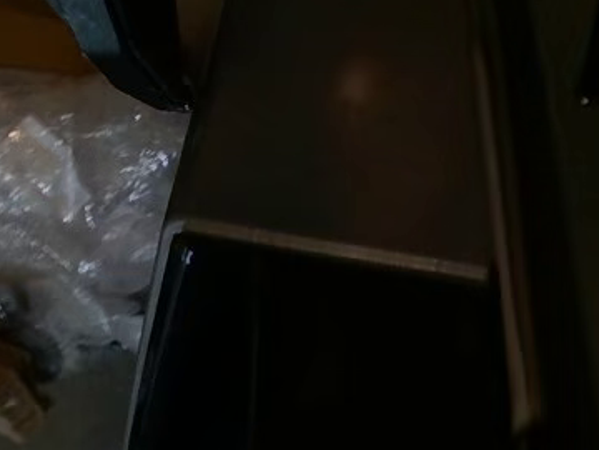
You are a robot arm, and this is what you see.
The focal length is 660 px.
Q: Checking: how far is pixel (25, 310) from pixel (130, 30) (mm)? Leave out the unit.
A: 923
Q: For this image, determine the depth of pixel (47, 340). (Unit: mm) Leave out the unit.
A: 968
Q: Pixel (130, 30) closer than 180 millimetres to the lens?
A: Yes.
Q: closer to camera: pixel (182, 90) or pixel (25, 310)?
A: pixel (182, 90)
